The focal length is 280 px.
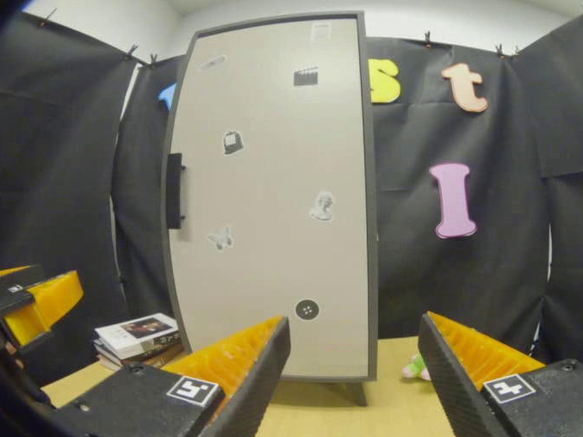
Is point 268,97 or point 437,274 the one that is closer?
point 268,97

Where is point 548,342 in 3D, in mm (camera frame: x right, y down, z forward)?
(1047, 637, 658)

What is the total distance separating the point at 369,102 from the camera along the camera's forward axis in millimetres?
414

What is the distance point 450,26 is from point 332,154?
4.348 ft

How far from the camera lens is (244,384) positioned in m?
0.09

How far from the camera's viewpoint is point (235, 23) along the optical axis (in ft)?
1.61

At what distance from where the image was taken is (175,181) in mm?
470

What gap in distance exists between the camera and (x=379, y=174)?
0.99 metres

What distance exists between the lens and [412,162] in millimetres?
950

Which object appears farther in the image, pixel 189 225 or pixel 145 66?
pixel 145 66

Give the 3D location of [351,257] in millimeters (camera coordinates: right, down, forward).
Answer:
(96, 72, 429)

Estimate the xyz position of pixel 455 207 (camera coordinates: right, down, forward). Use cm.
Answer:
(60.6, -4.4, 89.0)

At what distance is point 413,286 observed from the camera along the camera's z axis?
3.126 feet

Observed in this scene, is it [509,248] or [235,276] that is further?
[509,248]

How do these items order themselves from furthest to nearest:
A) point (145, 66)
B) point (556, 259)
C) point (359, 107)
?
point (145, 66)
point (556, 259)
point (359, 107)

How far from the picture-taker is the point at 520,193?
31.16 inches

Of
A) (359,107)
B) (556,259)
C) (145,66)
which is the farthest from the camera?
(145,66)

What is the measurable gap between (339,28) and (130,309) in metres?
1.52

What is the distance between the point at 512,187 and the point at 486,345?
42.14 inches

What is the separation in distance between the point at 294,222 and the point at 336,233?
72 millimetres

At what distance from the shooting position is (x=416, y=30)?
37.84 inches

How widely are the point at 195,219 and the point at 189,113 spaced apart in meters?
0.25

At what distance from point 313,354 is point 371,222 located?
300 mm
